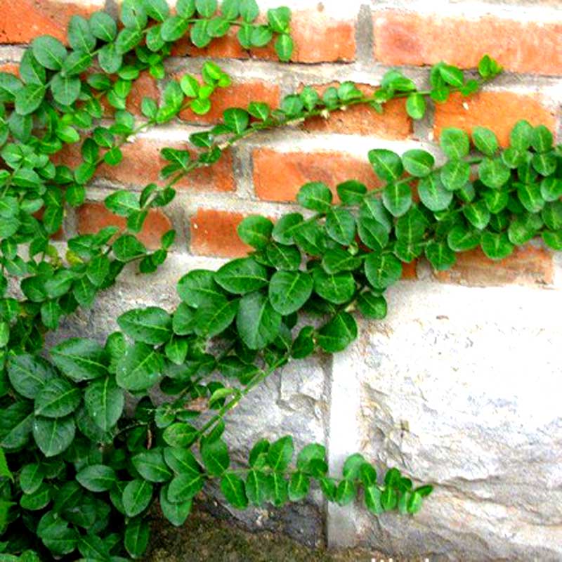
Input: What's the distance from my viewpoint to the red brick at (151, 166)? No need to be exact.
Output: approx. 1.7m
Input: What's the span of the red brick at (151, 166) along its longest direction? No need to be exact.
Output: approx. 0.2m
